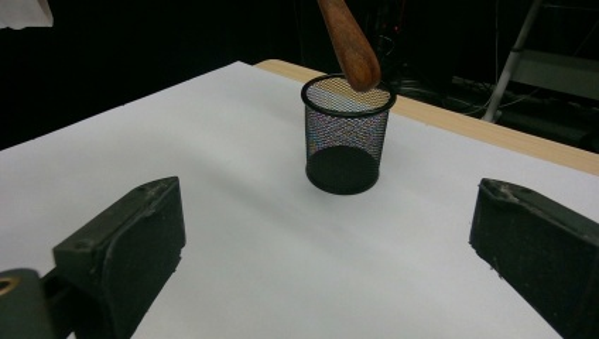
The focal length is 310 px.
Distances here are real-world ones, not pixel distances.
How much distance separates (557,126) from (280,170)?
5.962ft

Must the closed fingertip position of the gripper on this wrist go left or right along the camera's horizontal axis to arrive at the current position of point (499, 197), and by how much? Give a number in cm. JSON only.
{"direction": "right", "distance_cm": 4.0}

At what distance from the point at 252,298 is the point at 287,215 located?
0.292 feet

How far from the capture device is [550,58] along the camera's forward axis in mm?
1338

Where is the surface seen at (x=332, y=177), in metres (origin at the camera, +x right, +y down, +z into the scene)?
(0.035, 0.007, 0.313)

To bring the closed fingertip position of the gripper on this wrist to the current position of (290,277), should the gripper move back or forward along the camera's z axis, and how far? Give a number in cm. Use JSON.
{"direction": "forward", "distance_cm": 13.8}

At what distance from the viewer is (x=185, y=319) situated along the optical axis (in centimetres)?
22.5

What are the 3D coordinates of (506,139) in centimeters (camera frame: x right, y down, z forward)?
(29.2, -4.3, 42.7)

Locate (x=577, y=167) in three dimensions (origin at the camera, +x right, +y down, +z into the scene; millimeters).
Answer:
(344, -3, 376)

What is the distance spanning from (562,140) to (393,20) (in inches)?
44.20

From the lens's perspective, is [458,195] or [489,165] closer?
[458,195]

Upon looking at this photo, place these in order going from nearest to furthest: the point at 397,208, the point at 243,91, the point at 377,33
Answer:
1. the point at 397,208
2. the point at 243,91
3. the point at 377,33

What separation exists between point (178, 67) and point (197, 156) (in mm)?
624

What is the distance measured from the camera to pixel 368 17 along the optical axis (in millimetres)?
1755

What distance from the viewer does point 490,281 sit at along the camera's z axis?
0.24 meters

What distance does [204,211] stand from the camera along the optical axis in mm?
310

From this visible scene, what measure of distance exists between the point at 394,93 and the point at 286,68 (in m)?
0.41

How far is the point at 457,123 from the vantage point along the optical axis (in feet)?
1.51

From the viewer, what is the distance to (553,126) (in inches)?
61.29

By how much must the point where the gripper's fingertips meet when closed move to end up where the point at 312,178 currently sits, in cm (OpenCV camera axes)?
(0.7, 0.1, 22.2)

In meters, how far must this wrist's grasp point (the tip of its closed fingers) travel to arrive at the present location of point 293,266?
0.16

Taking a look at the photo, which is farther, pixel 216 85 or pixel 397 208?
pixel 216 85

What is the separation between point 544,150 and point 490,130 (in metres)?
0.07

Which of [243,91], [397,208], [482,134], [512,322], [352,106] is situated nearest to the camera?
[512,322]

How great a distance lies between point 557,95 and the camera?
5.554 ft

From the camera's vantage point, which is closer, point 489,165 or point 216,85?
point 489,165

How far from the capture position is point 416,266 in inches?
10.02
